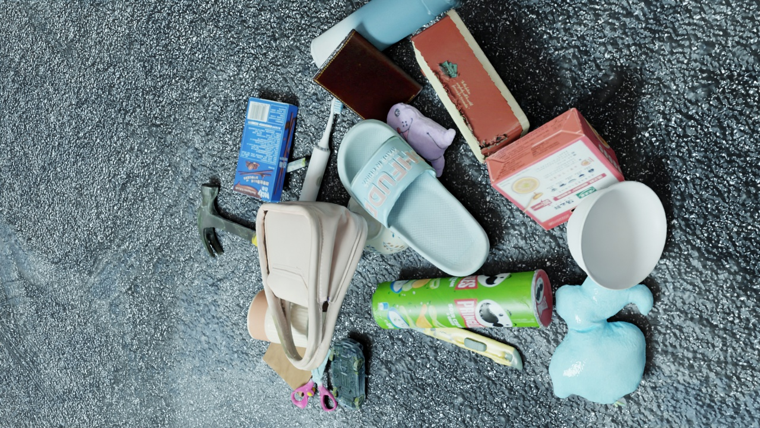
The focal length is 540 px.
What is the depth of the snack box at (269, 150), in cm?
87.7
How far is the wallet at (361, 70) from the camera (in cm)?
73.9
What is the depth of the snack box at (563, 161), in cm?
62.1
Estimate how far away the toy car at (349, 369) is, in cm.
86.1
